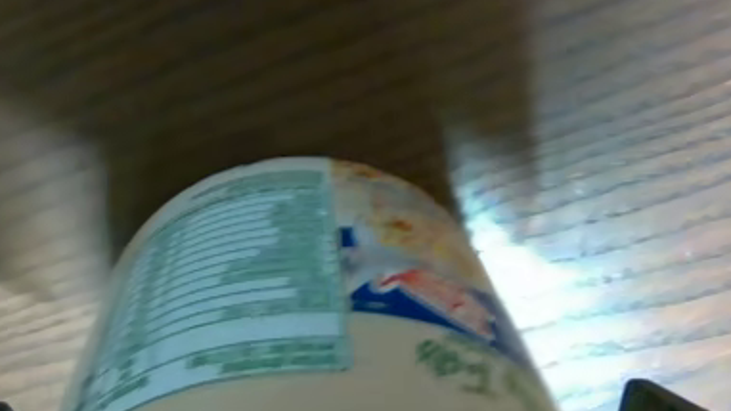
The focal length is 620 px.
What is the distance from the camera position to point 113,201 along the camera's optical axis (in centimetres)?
10.2

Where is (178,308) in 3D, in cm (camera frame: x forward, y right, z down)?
(6.6, -2.1, 1.1)

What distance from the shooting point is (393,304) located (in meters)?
0.066

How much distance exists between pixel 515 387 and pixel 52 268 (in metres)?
0.084

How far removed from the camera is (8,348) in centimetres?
11.4

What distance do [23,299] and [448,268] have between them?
0.265 ft

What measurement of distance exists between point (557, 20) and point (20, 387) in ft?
0.396

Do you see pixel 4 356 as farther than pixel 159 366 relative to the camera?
Yes

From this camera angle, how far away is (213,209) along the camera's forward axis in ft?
0.280

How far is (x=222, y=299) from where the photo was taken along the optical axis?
6.5 cm

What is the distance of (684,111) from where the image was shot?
10.6cm

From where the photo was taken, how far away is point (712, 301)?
0.127 meters

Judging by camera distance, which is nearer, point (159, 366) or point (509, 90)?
point (159, 366)

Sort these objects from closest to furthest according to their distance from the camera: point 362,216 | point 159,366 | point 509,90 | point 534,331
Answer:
point 159,366, point 362,216, point 509,90, point 534,331

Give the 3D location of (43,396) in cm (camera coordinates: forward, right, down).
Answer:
(12.1, -6.7, 4.0)

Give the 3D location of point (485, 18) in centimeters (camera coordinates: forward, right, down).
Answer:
(9.5, 1.7, -2.8)

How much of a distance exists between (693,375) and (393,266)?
0.098m

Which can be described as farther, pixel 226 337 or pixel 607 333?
pixel 607 333

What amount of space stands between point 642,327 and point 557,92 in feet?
0.184

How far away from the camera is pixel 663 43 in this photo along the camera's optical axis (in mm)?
100

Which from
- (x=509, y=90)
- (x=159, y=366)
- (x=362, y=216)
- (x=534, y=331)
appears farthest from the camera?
(x=534, y=331)

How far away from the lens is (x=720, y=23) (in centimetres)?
10.0

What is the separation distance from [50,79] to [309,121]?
0.132 ft
